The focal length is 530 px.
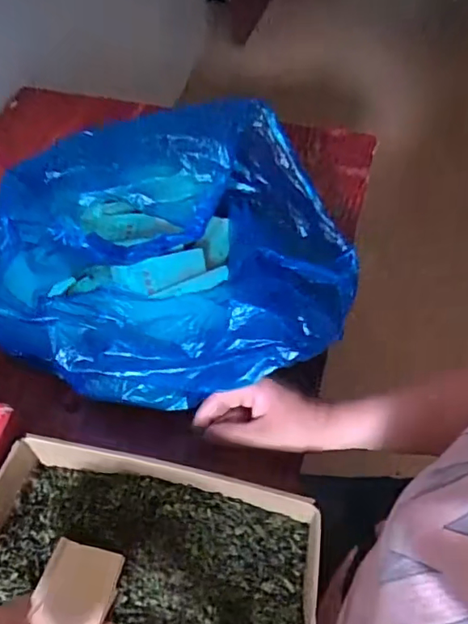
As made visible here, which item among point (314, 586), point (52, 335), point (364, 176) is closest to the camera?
point (314, 586)

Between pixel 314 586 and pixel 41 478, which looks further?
pixel 41 478

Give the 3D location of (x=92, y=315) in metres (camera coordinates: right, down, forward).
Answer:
(-0.120, 0.004, 0.442)

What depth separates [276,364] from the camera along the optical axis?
47.3cm

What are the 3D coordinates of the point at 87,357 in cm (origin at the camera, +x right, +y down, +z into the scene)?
(-12.9, 4.1, 45.6)

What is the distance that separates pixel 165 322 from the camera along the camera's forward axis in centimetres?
45.3

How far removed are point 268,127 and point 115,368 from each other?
1.004ft

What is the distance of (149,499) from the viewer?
443 millimetres

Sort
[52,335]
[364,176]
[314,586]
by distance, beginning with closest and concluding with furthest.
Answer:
[314,586] → [52,335] → [364,176]

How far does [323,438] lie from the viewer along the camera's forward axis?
48.2 centimetres

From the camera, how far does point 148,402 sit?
477mm

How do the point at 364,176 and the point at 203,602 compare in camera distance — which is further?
the point at 364,176

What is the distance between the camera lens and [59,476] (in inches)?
18.93

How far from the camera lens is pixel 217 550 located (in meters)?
0.427

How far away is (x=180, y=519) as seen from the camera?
0.438 metres

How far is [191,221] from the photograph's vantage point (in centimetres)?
56.3

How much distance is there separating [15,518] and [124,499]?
106 mm

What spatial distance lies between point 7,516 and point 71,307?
203mm

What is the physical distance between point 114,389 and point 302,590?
9.35 inches

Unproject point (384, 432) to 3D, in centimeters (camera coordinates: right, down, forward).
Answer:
(13.5, 11.0, 47.7)

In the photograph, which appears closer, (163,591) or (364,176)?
(163,591)

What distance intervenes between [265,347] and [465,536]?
0.230m

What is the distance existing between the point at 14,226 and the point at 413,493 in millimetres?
381
